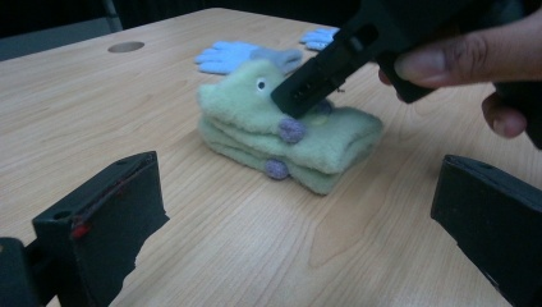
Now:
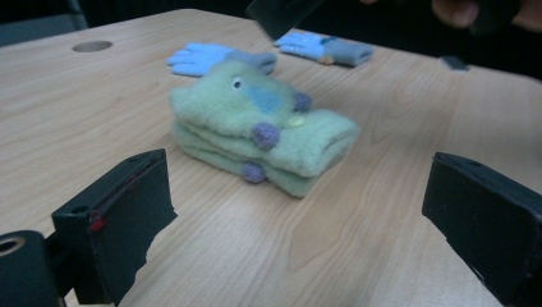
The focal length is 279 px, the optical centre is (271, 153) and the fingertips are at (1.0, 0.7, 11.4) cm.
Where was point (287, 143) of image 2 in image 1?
[309, 141]
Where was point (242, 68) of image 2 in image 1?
[267, 65]
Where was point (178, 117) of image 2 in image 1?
[206, 113]
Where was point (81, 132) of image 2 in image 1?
[115, 128]
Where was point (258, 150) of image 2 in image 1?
[282, 147]
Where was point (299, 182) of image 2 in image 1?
[322, 179]
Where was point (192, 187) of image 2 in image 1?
[216, 182]
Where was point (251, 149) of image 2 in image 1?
[274, 146]
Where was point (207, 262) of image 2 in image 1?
[230, 255]
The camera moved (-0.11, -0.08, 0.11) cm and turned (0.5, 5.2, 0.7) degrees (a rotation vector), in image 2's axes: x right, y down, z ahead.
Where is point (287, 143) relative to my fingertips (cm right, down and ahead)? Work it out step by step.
Same point in image 1: (309, 141)
Lens distortion: small
Without the rotation = (309, 141) rotated by (-0.5, -5.2, -0.7) degrees = (283, 143)
Disparity in x = 283 − 287 = -4 px, too small to triangulate
Estimated depth ≈ 16.4 cm
Right of the camera = (x − centre x) × depth ÷ focal length = (287 − 271) × 16.4 ÷ 279 = 0.9 cm
Down from the camera = (y − centre y) × depth ÷ focal length = (143 − 153) × 16.4 ÷ 279 = -0.6 cm
From the fingertips = (right, down, depth) − fingertips = (0.9, -0.6, 16.4) − (1.0, 0.7, 11.4) = (-0.1, -1.3, 5.0) cm
Is that point where the fingertips would close? no
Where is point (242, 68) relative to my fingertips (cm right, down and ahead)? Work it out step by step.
Same point in image 1: (267, 65)
Lens distortion: small
Without the rotation = (267, 65) rotated by (-0.5, -5.2, -0.7) degrees = (241, 67)
Disparity in x = 241 − 242 = -1 px, too small to triangulate
Estimated depth ≈ 18.8 cm
Right of the camera = (x − centre x) × depth ÷ focal length = (242 − 271) × 18.8 ÷ 279 = -2.0 cm
Down from the camera = (y − centre y) × depth ÷ focal length = (68 − 153) × 18.8 ÷ 279 = -5.7 cm
From the fingertips = (right, down, depth) − fingertips = (-2.0, -5.7, 18.8) − (1.0, 0.7, 11.4) = (-3.0, -6.4, 7.4) cm
Is that point where the fingertips would close? no
